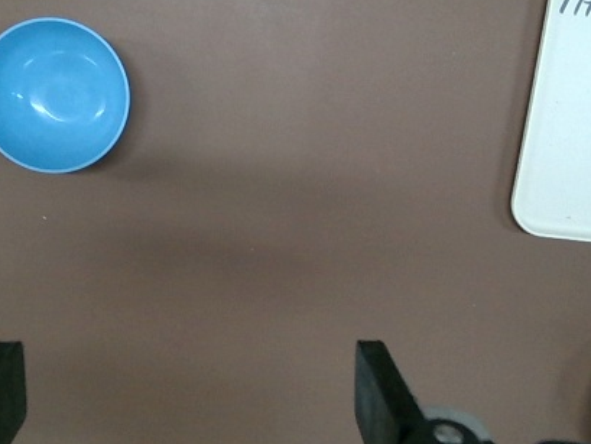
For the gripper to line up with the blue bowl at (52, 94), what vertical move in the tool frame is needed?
7.4 cm up.
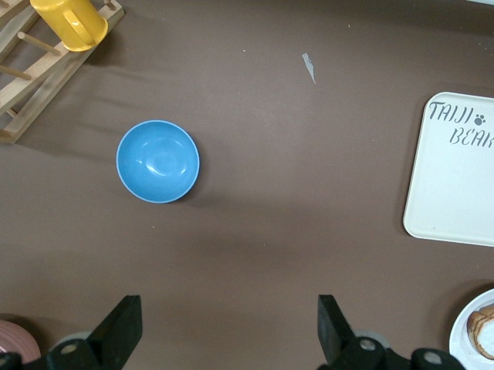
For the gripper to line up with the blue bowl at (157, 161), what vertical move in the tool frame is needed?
7.8 cm up.
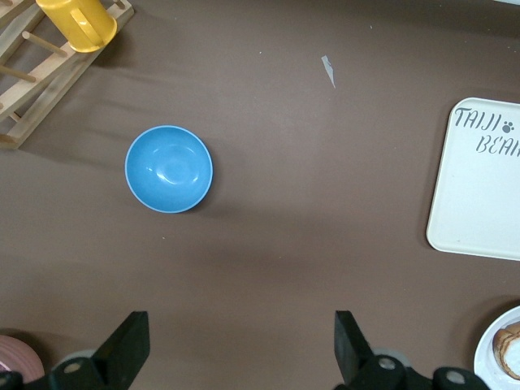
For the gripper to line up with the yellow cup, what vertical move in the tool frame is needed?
26.9 cm up.
